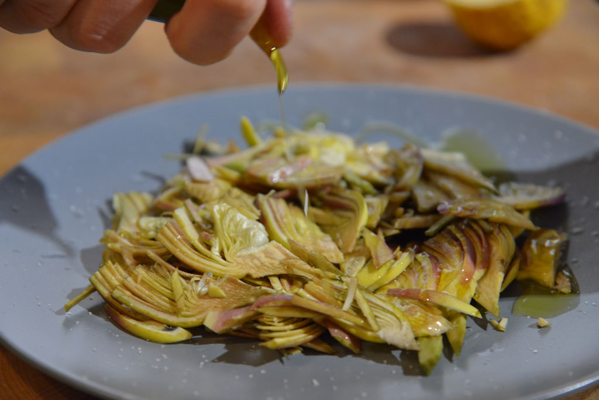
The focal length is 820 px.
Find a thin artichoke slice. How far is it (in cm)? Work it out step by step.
Pixel: (485, 211)
Endpoints: (441, 203), (533, 224)
Size in the image = √((533 − 441)² + (224 − 203)²) = 94 px
Real size ≈ 3.5 cm
Depth = focal length × real size ÷ size in the image = 820 × 3.5 ÷ 94 = 30.5 cm
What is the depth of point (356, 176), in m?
0.337
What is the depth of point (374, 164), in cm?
35.1
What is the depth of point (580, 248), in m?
0.305
